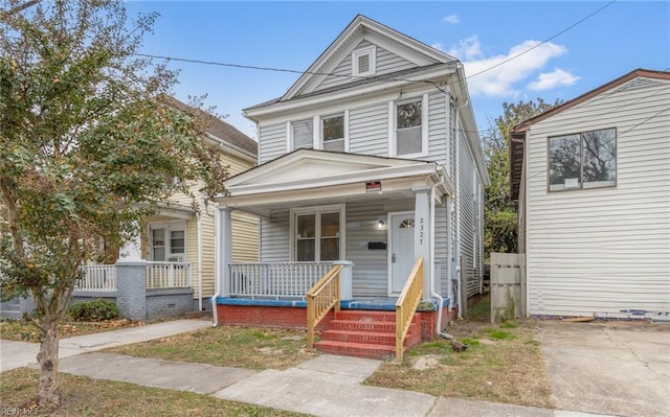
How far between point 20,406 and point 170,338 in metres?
4.10

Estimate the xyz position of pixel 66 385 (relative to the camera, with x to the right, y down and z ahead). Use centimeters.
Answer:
(-348, 229, 523)

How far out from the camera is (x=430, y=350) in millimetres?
6648

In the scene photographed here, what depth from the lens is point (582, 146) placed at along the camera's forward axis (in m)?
10.1

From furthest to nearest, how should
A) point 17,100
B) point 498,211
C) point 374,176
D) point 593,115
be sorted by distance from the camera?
1. point 498,211
2. point 593,115
3. point 374,176
4. point 17,100

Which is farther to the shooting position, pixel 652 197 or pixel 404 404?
pixel 652 197

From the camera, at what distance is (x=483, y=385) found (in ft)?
16.0

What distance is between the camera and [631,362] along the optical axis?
5.93 meters

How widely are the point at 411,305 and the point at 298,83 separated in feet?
25.0

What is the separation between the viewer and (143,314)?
11.4 meters

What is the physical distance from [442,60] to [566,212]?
4.93 m

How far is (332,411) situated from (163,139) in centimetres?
347

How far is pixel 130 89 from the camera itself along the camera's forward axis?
16.6 ft

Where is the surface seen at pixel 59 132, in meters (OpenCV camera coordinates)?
(-3.17, -0.88, 4.64)

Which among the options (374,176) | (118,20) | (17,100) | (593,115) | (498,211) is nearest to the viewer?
(17,100)

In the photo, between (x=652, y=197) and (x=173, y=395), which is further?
(x=652, y=197)

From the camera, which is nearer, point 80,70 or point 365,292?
point 80,70

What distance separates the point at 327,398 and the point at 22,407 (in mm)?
3295

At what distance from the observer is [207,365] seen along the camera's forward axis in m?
6.11

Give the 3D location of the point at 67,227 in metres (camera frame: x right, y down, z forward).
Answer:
(-2.71, 0.19, 4.09)

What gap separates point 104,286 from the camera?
11898mm

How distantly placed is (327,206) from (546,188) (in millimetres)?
5695

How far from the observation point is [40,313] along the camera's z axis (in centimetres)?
456
